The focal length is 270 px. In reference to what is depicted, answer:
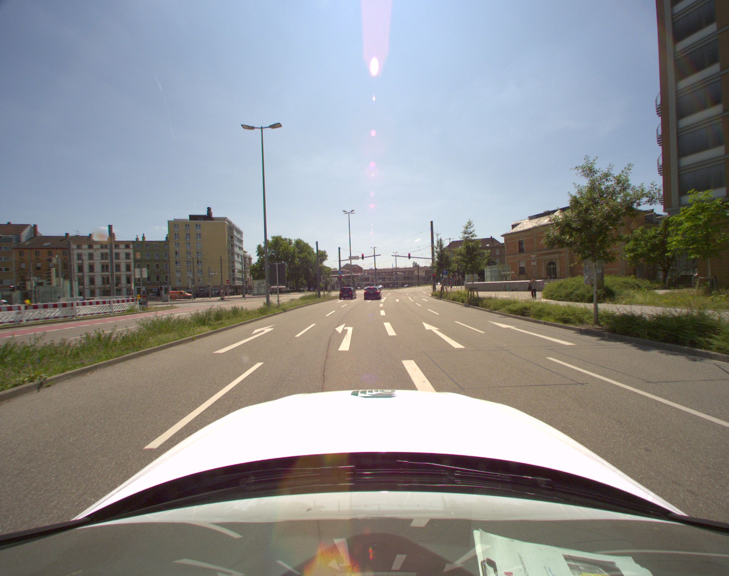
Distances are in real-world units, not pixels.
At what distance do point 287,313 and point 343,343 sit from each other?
32.1 feet

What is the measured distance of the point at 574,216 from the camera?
870 centimetres

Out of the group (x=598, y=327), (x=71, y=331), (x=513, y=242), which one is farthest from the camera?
(x=513, y=242)

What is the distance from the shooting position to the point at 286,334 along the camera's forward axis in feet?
29.5

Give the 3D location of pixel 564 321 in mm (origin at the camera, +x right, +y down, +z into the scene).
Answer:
(7198, 1287, 10062)

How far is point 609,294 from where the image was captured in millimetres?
15666

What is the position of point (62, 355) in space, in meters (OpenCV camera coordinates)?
(-7.02, 1.57, 6.25)

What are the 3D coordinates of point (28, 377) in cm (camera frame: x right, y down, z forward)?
(-537, 141, 429)

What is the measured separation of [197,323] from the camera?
11392 mm

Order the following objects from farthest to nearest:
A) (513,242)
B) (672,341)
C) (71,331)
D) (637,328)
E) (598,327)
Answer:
(513,242) → (71,331) → (598,327) → (637,328) → (672,341)

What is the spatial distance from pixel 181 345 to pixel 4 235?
11571cm

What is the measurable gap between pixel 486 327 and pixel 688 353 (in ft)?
15.9

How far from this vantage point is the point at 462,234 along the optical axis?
69.5ft

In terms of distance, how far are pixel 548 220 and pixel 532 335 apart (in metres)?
4.18

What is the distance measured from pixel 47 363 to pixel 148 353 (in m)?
1.93

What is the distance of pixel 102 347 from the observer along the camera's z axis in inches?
239

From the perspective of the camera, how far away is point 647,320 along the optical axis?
7.11 meters

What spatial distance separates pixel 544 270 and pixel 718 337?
50.1 metres

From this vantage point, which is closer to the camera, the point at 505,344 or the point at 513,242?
the point at 505,344

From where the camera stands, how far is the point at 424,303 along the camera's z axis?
2298 cm

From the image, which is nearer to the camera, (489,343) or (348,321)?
(489,343)

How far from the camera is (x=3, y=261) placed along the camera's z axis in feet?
237
